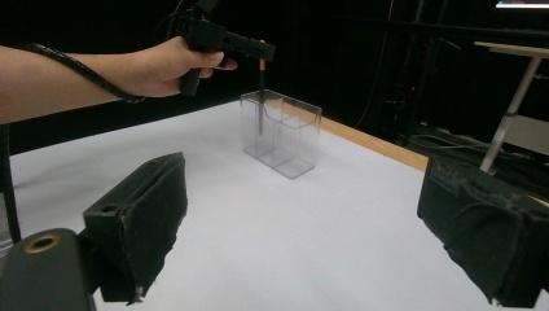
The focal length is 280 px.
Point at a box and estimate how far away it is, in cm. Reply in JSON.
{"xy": [291, 139], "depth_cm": 39.9}
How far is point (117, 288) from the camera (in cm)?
6.7
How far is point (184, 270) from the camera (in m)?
0.29
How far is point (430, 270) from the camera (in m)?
0.29
